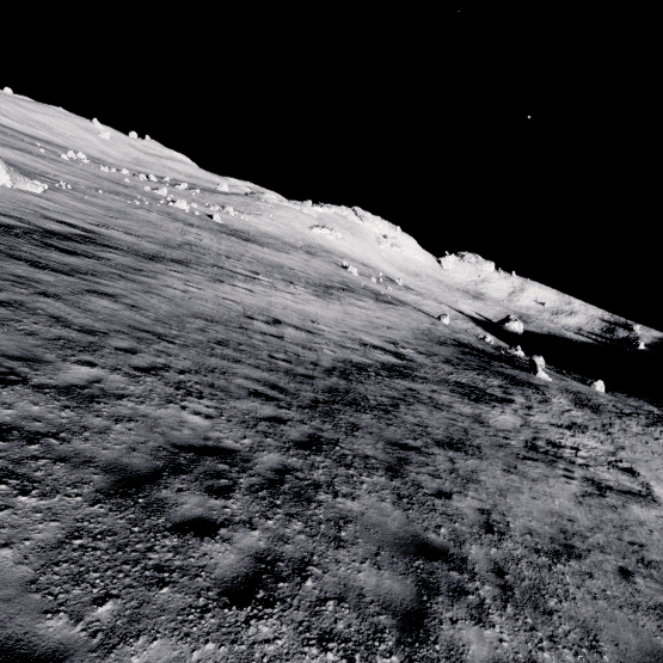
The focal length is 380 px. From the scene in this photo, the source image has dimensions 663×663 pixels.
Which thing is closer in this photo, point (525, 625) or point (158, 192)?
point (525, 625)

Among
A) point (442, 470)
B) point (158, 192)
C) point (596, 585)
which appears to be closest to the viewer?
point (596, 585)

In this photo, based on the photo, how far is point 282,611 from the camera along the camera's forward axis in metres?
4.35

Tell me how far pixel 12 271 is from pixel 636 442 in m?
29.5

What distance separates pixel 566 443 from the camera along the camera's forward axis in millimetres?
18207

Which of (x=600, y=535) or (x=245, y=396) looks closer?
(x=245, y=396)

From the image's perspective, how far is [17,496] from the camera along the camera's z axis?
14.0 feet

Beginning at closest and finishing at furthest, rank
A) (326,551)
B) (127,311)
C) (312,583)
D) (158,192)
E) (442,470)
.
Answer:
1. (312,583)
2. (326,551)
3. (442,470)
4. (127,311)
5. (158,192)

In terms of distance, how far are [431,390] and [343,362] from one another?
473 cm

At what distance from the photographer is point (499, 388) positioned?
2402cm

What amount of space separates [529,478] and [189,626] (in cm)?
1154

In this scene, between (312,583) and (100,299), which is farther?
(100,299)

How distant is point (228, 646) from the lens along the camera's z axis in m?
3.73

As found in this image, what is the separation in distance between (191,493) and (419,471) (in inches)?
231

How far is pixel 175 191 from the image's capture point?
75598 millimetres

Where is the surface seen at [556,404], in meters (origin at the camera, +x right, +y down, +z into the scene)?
(13.83, 4.47, 24.51)

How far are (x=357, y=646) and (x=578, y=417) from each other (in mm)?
23730

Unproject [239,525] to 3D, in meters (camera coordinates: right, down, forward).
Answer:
(-1.29, 2.69, 5.36)

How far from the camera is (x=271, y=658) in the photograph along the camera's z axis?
3807 millimetres

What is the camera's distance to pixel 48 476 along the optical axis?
15.6 feet

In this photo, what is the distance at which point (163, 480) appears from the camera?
557 cm

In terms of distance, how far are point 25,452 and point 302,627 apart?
416 cm

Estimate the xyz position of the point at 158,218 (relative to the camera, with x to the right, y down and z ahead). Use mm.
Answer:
(-17912, -11740, 38281)
